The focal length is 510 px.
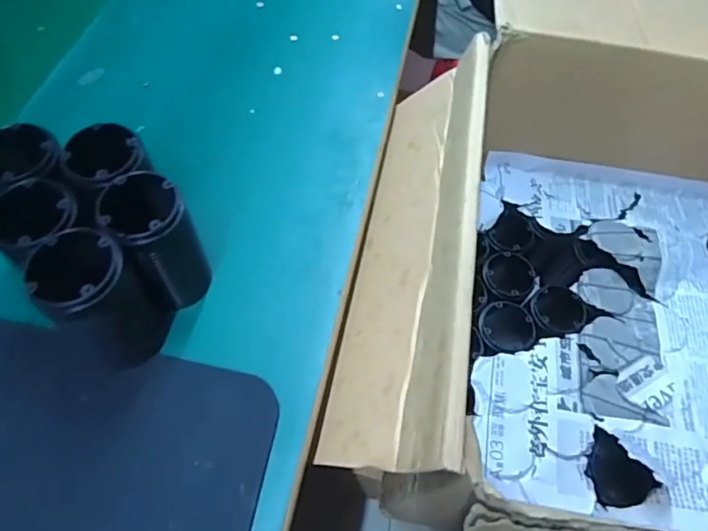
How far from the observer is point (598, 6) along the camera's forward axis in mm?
522

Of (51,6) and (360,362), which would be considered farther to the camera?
(51,6)

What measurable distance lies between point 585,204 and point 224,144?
0.402 meters

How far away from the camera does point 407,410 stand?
336 millimetres

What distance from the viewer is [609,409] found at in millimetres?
478

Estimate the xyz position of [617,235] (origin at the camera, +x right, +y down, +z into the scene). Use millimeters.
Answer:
(276, -33, 545)

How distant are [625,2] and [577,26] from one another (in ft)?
0.320

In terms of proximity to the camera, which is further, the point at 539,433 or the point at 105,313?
the point at 539,433

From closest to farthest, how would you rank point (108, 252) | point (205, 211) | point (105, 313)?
point (108, 252) < point (105, 313) < point (205, 211)

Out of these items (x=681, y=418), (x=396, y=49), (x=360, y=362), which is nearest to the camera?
(x=360, y=362)

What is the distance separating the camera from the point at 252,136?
1.572 ft

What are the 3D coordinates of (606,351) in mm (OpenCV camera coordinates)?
(239, 80, 502)

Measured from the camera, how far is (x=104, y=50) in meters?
0.529

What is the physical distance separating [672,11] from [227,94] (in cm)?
47.3

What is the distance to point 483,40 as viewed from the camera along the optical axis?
17.22 inches

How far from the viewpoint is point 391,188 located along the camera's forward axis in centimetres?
47.1

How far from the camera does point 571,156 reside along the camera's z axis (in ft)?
1.893

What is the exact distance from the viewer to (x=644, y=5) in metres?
0.535

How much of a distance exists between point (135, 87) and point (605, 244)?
50.4 centimetres

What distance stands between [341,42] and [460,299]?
1.190ft

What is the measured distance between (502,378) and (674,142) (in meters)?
0.307

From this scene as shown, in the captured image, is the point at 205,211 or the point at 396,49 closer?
the point at 205,211

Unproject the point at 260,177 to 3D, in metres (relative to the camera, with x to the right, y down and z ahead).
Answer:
(-0.087, -0.083, 0.465)
